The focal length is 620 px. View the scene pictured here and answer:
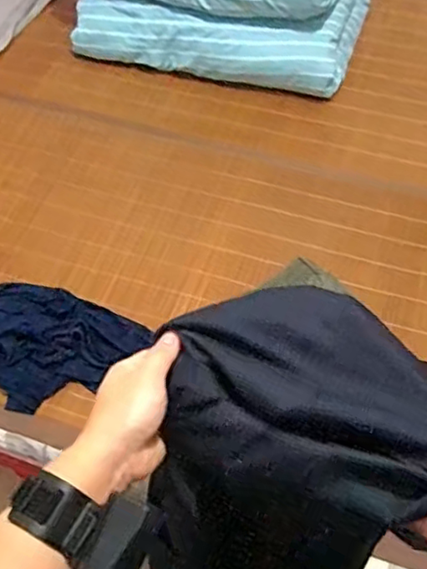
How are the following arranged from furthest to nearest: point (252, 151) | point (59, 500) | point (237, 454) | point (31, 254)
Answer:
point (252, 151) > point (31, 254) > point (237, 454) > point (59, 500)

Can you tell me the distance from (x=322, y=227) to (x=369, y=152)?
0.214m

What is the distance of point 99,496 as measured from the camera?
0.384 meters

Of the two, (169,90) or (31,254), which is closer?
(31,254)

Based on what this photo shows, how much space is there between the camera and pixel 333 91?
146.4cm

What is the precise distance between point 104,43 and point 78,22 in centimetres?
7.4

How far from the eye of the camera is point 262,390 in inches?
16.65

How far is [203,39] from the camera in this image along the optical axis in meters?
1.430

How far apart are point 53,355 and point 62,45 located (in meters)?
0.876

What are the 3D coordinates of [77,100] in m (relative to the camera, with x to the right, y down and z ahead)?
(-0.311, -0.417, 1.440)

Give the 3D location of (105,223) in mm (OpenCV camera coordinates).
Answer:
(-217, -121, 1258)

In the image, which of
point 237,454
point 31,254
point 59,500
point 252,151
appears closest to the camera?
point 59,500

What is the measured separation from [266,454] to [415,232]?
36.67 inches

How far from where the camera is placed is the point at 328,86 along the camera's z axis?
144.7 centimetres

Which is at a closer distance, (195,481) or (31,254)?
(195,481)

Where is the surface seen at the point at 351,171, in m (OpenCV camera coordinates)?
(0.284, -0.231, 1.309)

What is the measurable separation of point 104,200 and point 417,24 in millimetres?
956

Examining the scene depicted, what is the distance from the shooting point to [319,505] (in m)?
0.405

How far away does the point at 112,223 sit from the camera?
49.57 inches

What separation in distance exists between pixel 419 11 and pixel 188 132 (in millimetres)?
753

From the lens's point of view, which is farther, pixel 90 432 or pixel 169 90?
pixel 169 90

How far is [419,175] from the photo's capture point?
1.289 metres

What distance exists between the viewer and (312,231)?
4.110 feet
